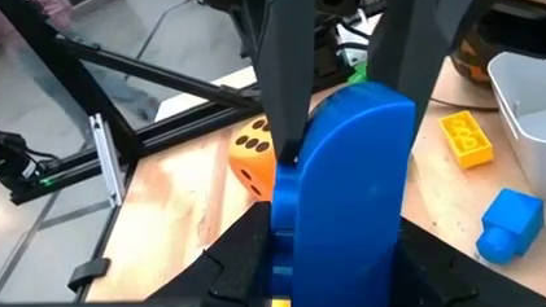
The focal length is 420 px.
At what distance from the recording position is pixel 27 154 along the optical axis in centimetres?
79.6

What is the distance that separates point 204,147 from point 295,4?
582 millimetres

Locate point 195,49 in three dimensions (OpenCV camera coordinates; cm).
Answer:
(-65.5, -87.4, 350.7)

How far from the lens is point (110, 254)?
1.863 ft

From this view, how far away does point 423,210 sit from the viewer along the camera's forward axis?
0.41 m

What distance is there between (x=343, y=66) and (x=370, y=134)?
57.6 centimetres

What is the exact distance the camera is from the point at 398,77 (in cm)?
10.3

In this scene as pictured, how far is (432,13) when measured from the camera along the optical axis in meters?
0.11

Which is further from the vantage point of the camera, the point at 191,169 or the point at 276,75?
the point at 191,169

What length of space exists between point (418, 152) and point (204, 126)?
1.179 ft

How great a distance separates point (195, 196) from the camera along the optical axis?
1.920ft

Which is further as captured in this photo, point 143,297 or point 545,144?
point 143,297

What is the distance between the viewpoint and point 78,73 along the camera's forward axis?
0.63 metres

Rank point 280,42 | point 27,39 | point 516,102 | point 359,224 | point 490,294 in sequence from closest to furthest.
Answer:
point 490,294
point 359,224
point 280,42
point 516,102
point 27,39

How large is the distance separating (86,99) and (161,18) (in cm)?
407.8

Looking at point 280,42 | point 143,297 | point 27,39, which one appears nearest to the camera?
point 280,42

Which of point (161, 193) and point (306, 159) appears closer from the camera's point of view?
point (306, 159)

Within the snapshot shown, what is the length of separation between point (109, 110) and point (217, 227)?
299mm

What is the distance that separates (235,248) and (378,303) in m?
0.03

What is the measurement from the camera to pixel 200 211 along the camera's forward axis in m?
0.56

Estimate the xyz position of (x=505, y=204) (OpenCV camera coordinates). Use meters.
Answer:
(0.190, 0.041, 0.341)

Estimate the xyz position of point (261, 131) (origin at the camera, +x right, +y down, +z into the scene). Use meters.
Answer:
(-0.013, -0.026, 0.482)

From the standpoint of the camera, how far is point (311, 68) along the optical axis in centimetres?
10.1
